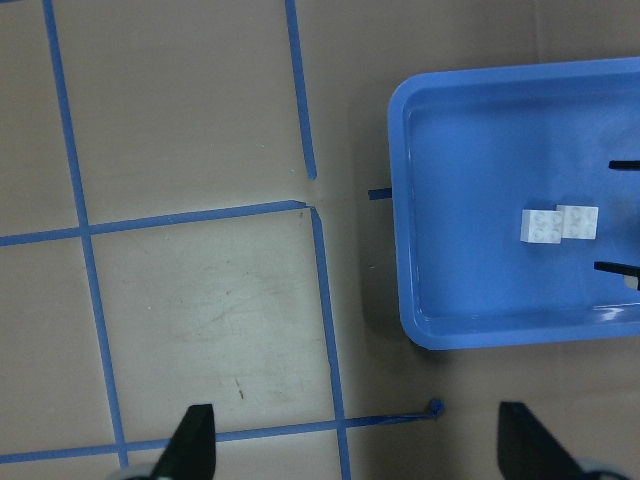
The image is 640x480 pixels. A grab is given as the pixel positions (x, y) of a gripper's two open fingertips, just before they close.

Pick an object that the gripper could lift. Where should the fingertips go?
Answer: [[553, 250], [556, 194]]

